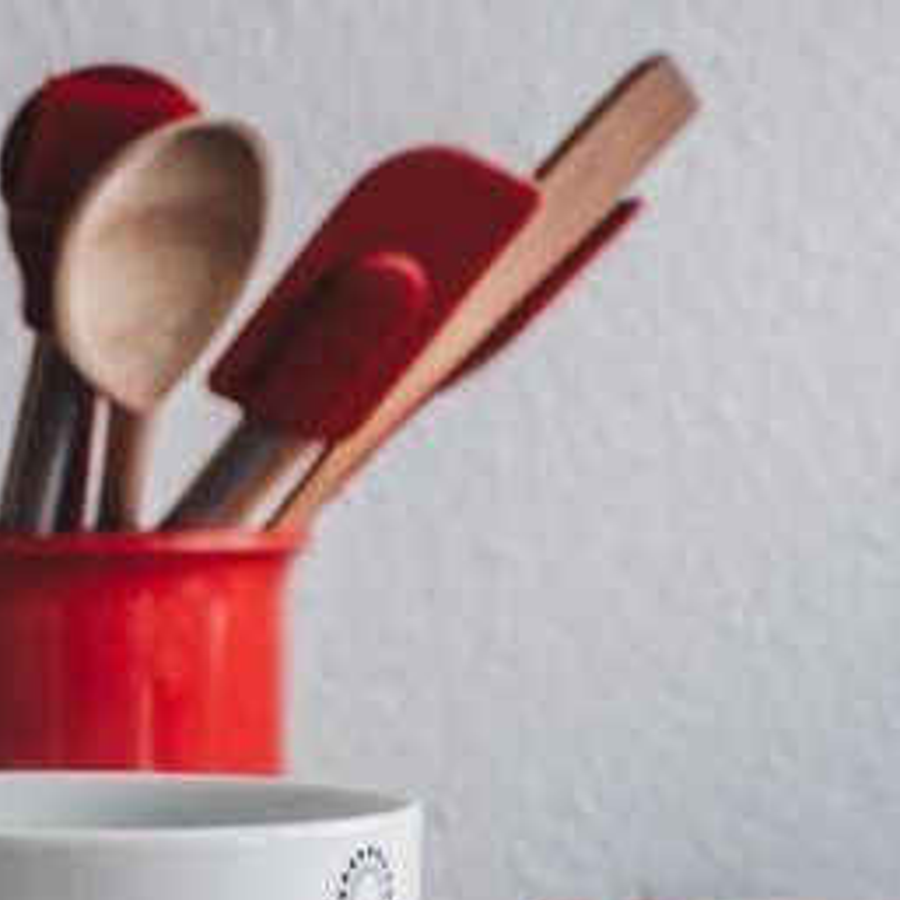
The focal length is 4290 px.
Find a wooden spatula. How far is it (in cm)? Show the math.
Location: (523, 260)
Opposite edges: (292, 523), (677, 68)
Apparent size = √((677 - 292)² + (523 - 68)²) = 596 px
Actual size ≈ 15.4 cm
Depth = focal length × actual size / apparent size = 4290 × 15.4 / 596 = 110.8 cm
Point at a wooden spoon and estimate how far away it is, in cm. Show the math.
Location: (155, 274)
Opposite edges: (99, 520), (204, 120)
Apparent size = √((204 - 99)² + (520 - 120)²) = 414 px
Actual size ≈ 10.1 cm
Depth = focal length × actual size / apparent size = 4290 × 10.1 / 414 = 104.7 cm
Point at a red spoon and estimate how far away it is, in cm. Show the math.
Location: (33, 232)
Opposite edges: (26, 530), (89, 68)
Apparent size = √((89 - 26)² + (530 - 68)²) = 466 px
Actual size ≈ 11.7 cm
Depth = focal length × actual size / apparent size = 4290 × 11.7 / 466 = 107.7 cm
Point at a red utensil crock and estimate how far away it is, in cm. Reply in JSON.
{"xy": [50, 649], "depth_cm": 105.9}
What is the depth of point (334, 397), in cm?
105.5
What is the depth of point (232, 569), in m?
1.077
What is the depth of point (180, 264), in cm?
105.5
